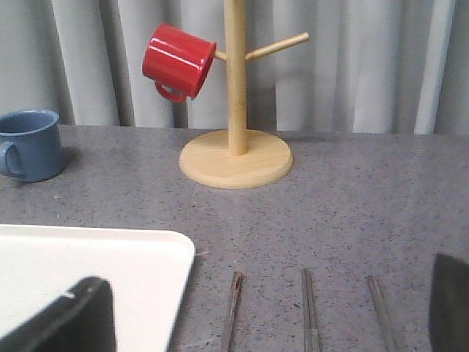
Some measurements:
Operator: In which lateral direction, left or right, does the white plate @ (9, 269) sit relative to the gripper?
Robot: left
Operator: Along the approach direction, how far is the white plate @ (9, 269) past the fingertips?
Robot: roughly 11.6 inches
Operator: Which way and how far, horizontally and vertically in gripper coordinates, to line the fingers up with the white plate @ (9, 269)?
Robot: left by 9.5 inches and down by 6.7 inches
